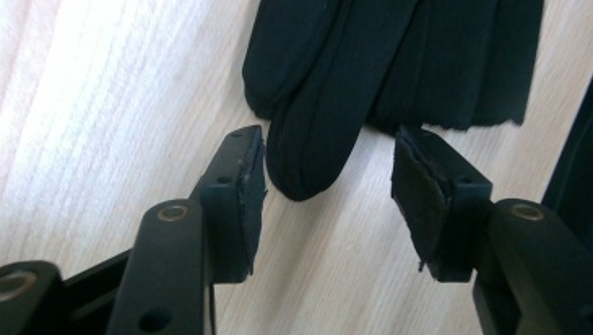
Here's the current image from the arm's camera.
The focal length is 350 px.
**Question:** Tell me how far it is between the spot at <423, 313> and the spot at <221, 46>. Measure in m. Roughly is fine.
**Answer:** approx. 0.14 meters

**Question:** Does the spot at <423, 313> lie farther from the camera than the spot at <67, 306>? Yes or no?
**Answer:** yes

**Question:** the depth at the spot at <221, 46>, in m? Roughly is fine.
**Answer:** approx. 0.14 meters

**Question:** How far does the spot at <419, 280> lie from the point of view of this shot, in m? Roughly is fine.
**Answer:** approx. 0.15 meters

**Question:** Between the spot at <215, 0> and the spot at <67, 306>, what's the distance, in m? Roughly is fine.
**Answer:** approx. 0.12 meters

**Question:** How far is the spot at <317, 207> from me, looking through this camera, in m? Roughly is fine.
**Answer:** approx. 0.14 meters

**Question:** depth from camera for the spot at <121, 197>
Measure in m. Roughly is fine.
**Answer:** approx. 0.14 meters

